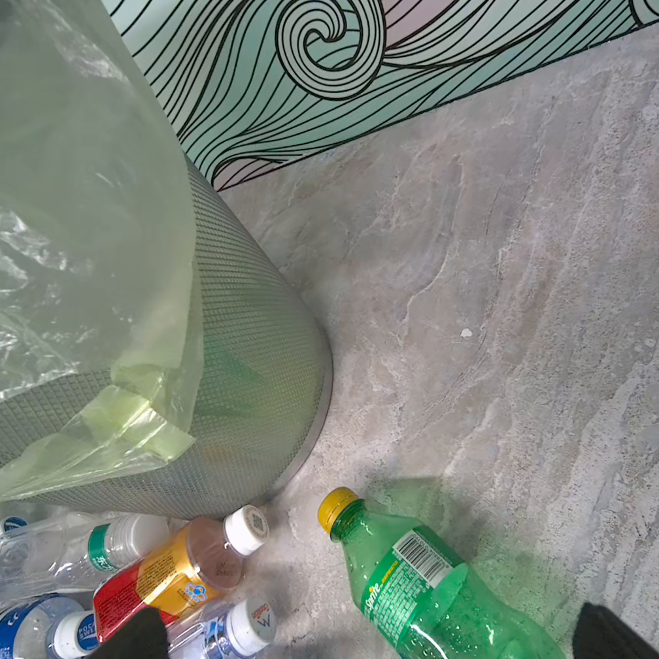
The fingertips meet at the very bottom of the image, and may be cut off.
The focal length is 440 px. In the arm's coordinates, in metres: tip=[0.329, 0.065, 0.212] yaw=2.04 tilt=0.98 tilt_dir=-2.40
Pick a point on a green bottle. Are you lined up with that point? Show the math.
Green bottle: at (449, 625)
Where the gripper would land if it went straight down: (480, 626)
Offset right in the image ≈ -0.015 m
Offset up in the image ≈ 0.001 m
Image right, in the arm's axes = (cos(yaw), sin(yaw)) = (cos(2.04), sin(2.04)) = (-0.452, 0.892)
Image up, in the arm's axes = (-sin(yaw), cos(yaw)) = (-0.892, -0.452)
Move = offset right × image right + offset up × image up = -0.015 × (-0.452, 0.892) + 0.001 × (-0.892, -0.452) = (0.006, -0.014) m
Goal = tip + move = (0.329, 0.065) + (0.006, -0.014) = (0.335, 0.051) m
Distance to move = √(0.006² + (-0.014)²) = 0.015 m
Lined up (within 0.02 m)? 0.015 < 0.02, so yes
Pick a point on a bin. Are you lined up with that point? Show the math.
Bin: at (253, 347)
Where the gripper would land if it went straight down: (480, 626)
Offset right in the image ≈ -0.116 m
Offset up in the image ≈ 0.147 m
Image right, in the arm's axes = (cos(yaw), sin(yaw)) = (cos(2.04), sin(2.04)) = (-0.452, 0.892)
Image up, in the arm's axes = (-sin(yaw), cos(yaw)) = (-0.892, -0.452)
Move = offset right × image right + offset up × image up = -0.116 × (-0.452, 0.892) + 0.147 × (-0.892, -0.452) = (-0.079, -0.170) m
Goal = tip + move = (0.329, 0.065) + (-0.079, -0.170) = (0.250, -0.105) m
Distance to move = √((-0.079)² + (-0.170)²) = 0.187 m
Lined up (within 0.02 m)? 0.187 ≥ 0.02, so no
